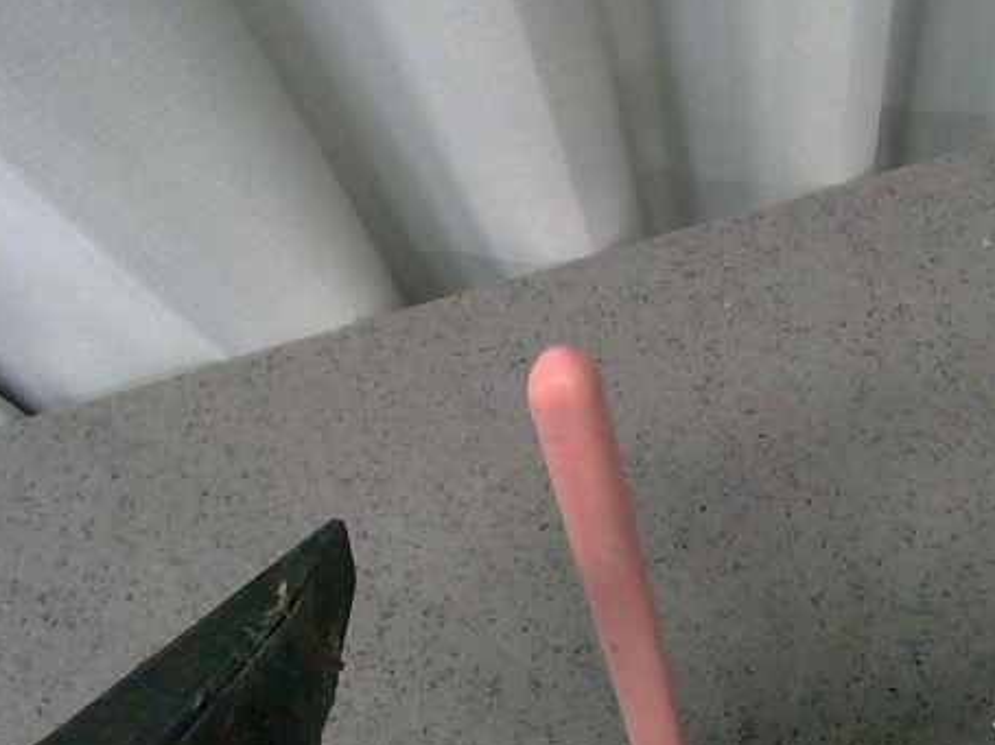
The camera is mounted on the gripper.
Move the jaws to point at the salmon-pink chopstick near column 615, row 604: how far each way? Tell me briefly. -> Approximately 0.008m left and 0.006m down.
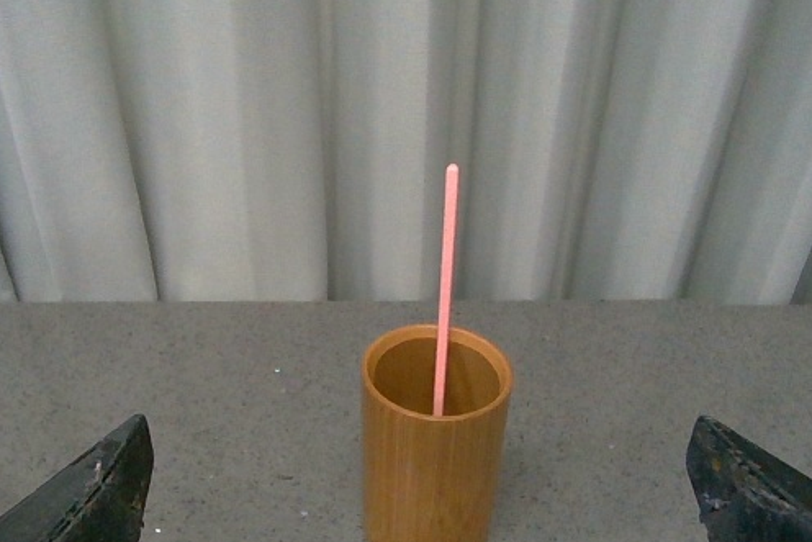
Move the jaws to point at the round bamboo holder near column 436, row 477: how far each way? Tell me briefly. -> Approximately 0.034m right and 0.187m down.
